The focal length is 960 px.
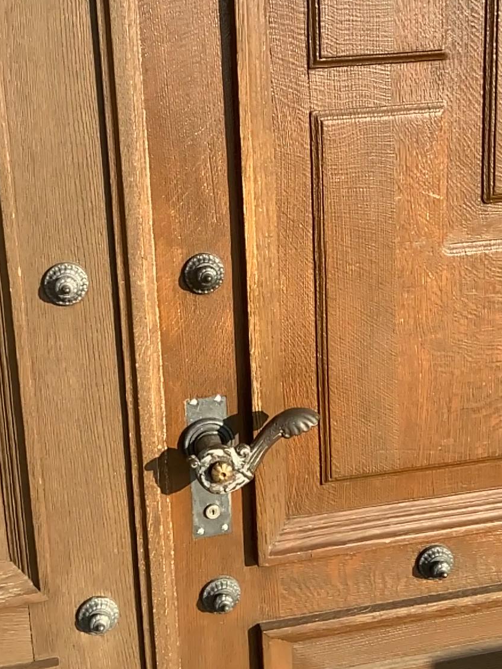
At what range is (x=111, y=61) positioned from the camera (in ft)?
4.08

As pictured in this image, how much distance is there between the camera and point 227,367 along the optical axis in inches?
56.4

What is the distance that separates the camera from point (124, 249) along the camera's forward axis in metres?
1.34

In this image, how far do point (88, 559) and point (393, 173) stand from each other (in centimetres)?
74

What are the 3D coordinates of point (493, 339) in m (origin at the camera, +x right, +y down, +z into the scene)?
(0.38, 0.01, 1.52)

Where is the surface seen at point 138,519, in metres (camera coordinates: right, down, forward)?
(-0.17, 0.28, 1.46)

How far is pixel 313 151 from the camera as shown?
4.51 ft

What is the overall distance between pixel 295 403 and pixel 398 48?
55cm

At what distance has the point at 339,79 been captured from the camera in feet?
4.42

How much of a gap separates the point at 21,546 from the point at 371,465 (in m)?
0.55

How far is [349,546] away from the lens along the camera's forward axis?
1.57 metres

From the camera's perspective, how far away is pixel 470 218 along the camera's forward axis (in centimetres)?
145

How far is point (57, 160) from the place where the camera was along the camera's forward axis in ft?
4.21

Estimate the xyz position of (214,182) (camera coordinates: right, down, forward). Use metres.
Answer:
(-0.05, -0.22, 1.34)

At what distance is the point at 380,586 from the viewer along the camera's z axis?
161 centimetres
